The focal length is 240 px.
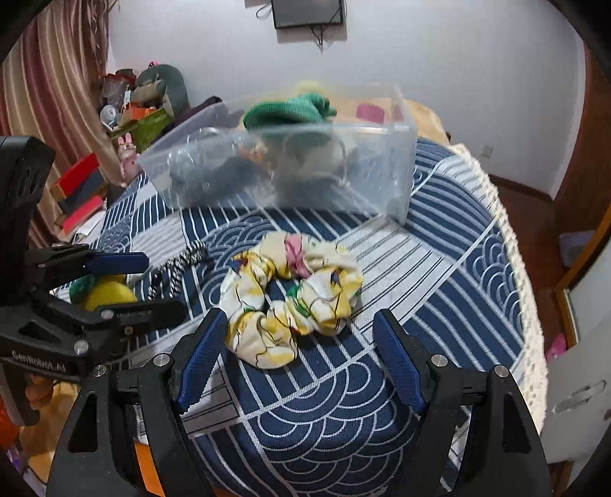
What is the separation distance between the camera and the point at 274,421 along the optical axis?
3.74 inches

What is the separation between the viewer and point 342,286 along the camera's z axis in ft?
0.38

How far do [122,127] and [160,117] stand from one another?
0.935 ft

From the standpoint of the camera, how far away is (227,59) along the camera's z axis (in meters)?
1.10

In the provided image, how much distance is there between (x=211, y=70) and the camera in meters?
1.17

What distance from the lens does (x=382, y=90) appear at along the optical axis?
0.21 metres

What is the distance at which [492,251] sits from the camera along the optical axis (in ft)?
0.39

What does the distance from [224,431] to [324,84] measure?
62.03 inches

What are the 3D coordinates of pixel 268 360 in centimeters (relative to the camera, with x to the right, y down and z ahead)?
(-1.5, 5.2, 10.7)

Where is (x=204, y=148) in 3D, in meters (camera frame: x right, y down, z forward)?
(-0.071, -0.080, 0.156)

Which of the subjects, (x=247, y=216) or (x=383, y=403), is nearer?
(x=383, y=403)

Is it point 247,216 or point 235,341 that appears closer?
point 235,341

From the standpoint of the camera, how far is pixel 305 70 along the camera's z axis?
1.12m

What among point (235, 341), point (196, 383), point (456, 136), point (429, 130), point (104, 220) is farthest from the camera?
point (456, 136)

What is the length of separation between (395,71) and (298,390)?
155.3 cm

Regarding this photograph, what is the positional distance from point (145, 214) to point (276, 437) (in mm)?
280

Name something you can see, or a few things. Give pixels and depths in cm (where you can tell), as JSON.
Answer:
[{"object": "green knit glove", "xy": [290, 108], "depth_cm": 13.0}, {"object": "yellow ball", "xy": [110, 296], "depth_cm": 13.3}, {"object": "clear plastic bin", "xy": [381, 176]}, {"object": "floral scrunchie", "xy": [292, 294], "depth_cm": 11.7}, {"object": "table", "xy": [458, 244], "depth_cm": 13.1}, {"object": "black-and-white braided band", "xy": [180, 267]}]

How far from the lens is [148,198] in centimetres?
27.6
